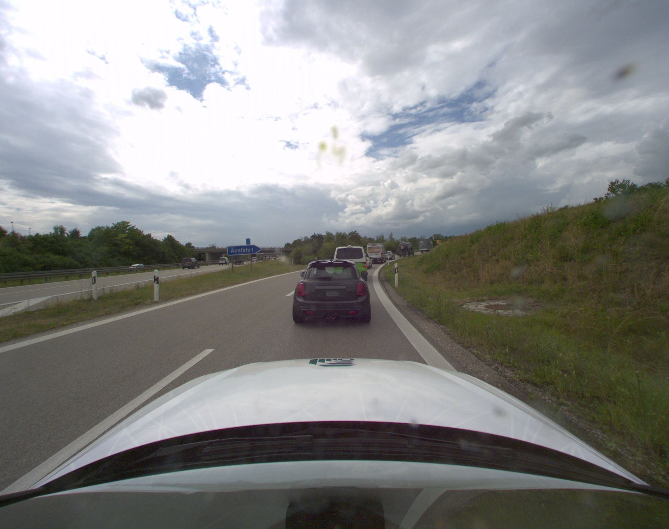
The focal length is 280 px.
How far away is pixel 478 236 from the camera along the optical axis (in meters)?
18.9

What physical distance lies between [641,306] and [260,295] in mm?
10395

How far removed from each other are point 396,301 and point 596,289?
498cm

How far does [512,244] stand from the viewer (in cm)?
1338

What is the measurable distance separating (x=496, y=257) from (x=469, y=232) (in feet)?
38.9

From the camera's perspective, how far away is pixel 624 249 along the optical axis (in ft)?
25.0

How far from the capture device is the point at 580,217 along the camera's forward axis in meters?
10.6

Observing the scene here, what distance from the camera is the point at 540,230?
1202 centimetres

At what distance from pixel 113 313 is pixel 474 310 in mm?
9600

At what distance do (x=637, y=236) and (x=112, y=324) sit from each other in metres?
13.6

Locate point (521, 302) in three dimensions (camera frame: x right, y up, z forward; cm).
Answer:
(517, -104, 783)

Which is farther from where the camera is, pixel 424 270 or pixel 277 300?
pixel 424 270

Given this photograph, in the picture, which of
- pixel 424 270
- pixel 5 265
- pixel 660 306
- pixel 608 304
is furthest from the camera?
pixel 5 265

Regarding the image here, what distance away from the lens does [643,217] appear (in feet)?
25.6

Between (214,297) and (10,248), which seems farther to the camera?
(10,248)

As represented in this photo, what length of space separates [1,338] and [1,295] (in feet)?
42.6

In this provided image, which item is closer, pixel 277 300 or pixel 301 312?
pixel 301 312

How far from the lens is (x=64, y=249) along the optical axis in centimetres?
4895

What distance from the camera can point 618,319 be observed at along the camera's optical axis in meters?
5.30

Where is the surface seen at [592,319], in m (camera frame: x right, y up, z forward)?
(5.15, -1.08, 5.68)

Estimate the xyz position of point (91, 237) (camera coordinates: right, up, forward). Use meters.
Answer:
(-59.19, 6.44, 65.20)

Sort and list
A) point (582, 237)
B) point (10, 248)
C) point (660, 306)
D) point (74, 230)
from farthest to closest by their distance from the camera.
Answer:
point (74, 230) > point (10, 248) > point (582, 237) > point (660, 306)

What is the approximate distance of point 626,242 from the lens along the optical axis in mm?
7747
